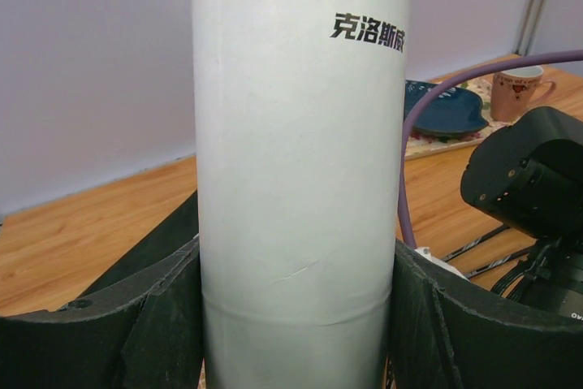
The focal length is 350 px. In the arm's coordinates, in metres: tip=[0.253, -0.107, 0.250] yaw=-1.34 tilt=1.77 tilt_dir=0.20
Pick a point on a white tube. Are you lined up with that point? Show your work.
White tube: pixel (299, 86)
Where the gripper would land if it went straight down: below the image
Gap right in the image ≈ 0.010 m
Gap up in the image ≈ -0.026 m, ignoring height (the point only appears above the landing spot because of the viewpoint)
Image right, in the arm's axes = (cos(yaw), sin(yaw)) = (cos(-1.34), sin(-1.34)) = (0.229, -0.973)
Image up, in the arm's axes = (-sin(yaw), cos(yaw)) = (0.973, 0.229)
Move = gap right · image right + gap up · image up = 0.010 · (0.229, -0.973) + (-0.026) · (0.973, 0.229) = (-0.023, -0.016) m
New position = tip + move = (0.253, -0.107) + (-0.023, -0.016) = (0.230, -0.123) m
Length of the move = √((-0.023)² + (-0.016)²) = 0.028 m
Lined up (within 0.02 m)? 0.028 ≥ 0.02, so no
